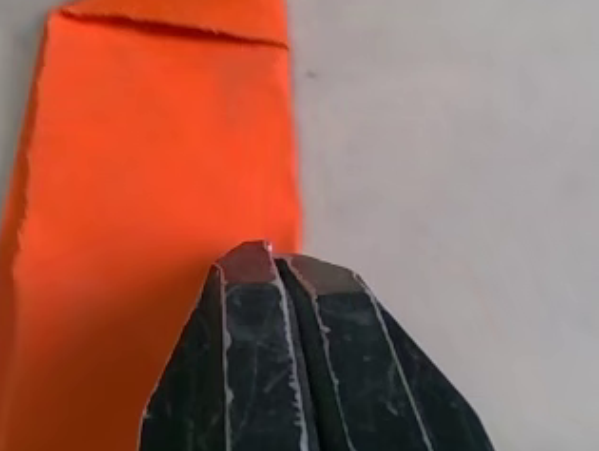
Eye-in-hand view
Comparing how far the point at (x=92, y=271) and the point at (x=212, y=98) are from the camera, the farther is the point at (x=212, y=98).
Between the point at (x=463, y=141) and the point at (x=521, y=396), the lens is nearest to the point at (x=521, y=396).
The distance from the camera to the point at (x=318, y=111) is 12.6 cm.
